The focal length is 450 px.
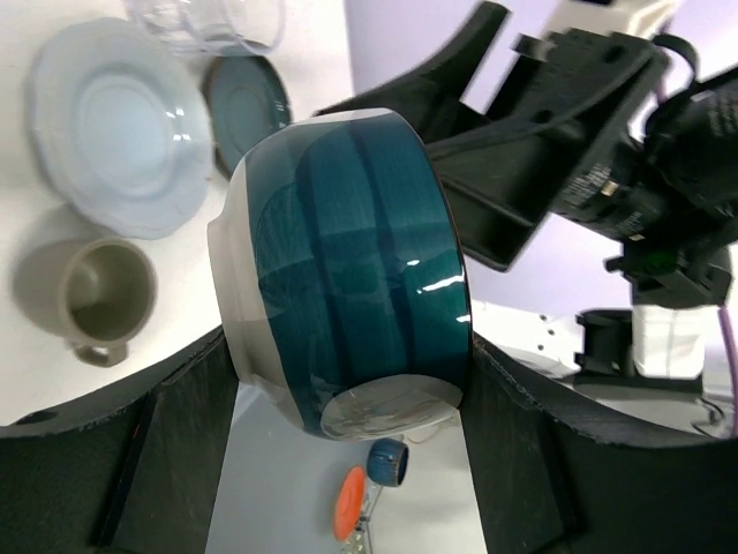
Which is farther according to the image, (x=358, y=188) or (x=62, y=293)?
(x=62, y=293)

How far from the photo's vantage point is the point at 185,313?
0.404 meters

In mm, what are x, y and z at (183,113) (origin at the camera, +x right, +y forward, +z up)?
(-150, 367, 136)

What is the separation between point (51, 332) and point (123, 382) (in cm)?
25.0

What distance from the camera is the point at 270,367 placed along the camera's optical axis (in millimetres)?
118

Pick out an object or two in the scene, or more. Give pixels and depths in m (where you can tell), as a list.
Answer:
- bowl (347,255): 0.110 m
- glass tumbler (209,21)

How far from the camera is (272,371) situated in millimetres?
119

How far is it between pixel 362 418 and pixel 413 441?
1.019m

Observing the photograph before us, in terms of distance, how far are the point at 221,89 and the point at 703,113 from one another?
14.55 inches

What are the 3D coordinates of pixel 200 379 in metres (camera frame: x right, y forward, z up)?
(-0.041, 0.110, -0.024)

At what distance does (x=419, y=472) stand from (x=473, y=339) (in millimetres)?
1183

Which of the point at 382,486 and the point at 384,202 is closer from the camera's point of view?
the point at 384,202

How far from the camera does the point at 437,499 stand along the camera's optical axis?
1218 mm

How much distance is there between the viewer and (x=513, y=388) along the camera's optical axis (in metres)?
0.093

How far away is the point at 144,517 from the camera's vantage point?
0.083 meters

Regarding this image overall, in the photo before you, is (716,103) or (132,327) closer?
(716,103)

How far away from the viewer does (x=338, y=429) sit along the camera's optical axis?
126 millimetres

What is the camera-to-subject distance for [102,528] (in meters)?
0.072
